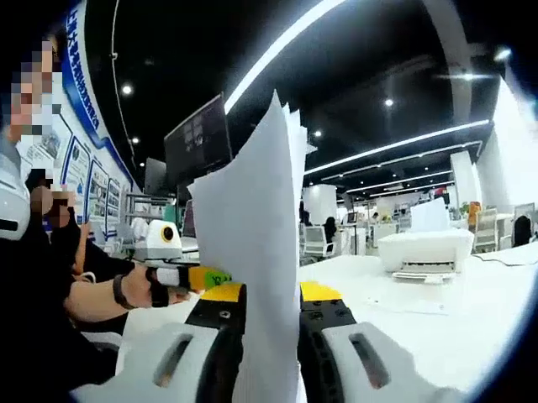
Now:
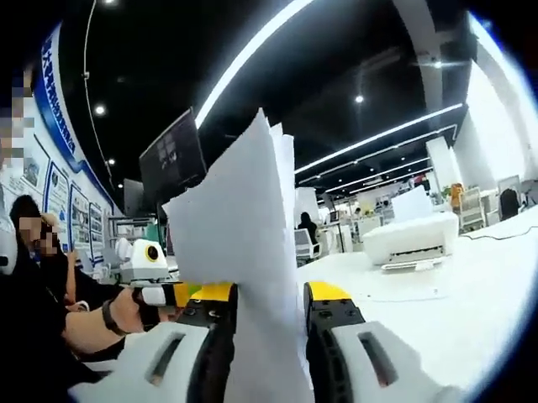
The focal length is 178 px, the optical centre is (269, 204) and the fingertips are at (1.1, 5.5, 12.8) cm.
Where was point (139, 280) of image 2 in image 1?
[152, 259]
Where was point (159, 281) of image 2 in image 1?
[172, 261]
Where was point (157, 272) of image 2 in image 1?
[170, 252]
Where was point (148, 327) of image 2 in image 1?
[156, 304]
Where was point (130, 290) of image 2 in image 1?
[144, 269]
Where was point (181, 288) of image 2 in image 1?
[196, 271]
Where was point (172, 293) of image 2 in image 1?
[187, 275]
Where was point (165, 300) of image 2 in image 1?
[178, 281]
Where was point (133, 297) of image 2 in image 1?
[146, 275]
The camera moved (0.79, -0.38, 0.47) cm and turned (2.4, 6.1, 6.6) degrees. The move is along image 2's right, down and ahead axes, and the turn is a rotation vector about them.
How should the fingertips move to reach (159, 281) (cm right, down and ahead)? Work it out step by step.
Same point in image 1: (172, 261)
Lens distortion: too large to triangulate
Estimated depth ≈ 21.5 cm
Right of the camera ≈ -17.0 cm
Down from the camera ≈ 12.0 cm
Offset = (right, down, depth) − fingertips = (-17.0, 12.0, 21.5) − (1.1, 5.5, 12.8) = (-18.1, 6.5, 8.7) cm
Would closing now pinch that exact spot? no
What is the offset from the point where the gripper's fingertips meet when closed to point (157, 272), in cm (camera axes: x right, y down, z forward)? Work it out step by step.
Same point in image 1: (170, 252)
Lens distortion: too large to triangulate
Estimated depth ≈ 21.7 cm
Right of the camera ≈ -17.1 cm
Down from the camera ≈ 10.5 cm
Offset = (right, down, depth) − fingertips = (-17.1, 10.5, 21.7) − (1.1, 5.5, 12.8) = (-18.2, 5.0, 8.9) cm
Would closing now pinch that exact spot? no
